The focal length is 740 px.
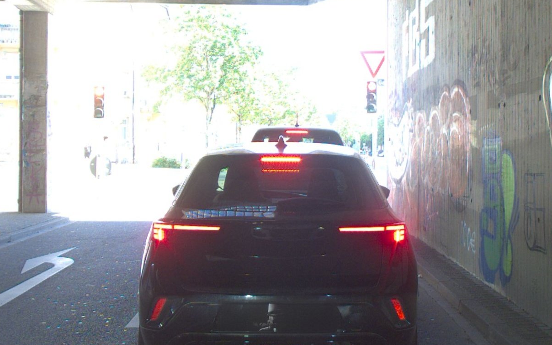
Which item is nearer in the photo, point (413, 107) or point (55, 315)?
point (55, 315)

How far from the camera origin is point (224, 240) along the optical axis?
4.37 m

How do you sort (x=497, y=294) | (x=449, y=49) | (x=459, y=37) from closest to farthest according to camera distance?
(x=497, y=294), (x=459, y=37), (x=449, y=49)

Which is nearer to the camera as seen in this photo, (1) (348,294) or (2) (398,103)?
(1) (348,294)

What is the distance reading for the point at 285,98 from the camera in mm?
77288

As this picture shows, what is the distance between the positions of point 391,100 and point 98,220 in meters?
6.50

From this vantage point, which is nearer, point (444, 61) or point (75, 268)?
point (75, 268)

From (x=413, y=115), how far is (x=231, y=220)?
28.8ft

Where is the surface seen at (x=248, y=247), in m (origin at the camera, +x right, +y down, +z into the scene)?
(-0.15, 0.41, 4.23)

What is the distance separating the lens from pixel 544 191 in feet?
20.3

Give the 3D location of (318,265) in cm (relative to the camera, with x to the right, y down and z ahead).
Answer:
(25, 51, 428)

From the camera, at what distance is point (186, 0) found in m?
17.5

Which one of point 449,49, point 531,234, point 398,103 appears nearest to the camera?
point 531,234

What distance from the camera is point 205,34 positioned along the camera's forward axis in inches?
2090

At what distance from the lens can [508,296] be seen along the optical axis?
7.19 metres

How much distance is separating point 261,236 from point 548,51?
3.28 m

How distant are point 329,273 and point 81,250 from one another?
24.1 feet

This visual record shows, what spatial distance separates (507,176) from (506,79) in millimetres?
917

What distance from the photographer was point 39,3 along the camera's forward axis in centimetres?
1478

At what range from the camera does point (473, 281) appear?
26.1 ft

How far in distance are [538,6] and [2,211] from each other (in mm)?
13847

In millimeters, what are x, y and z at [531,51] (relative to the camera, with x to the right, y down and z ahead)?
(2307, -1040, 6534)

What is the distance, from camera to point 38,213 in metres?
15.4
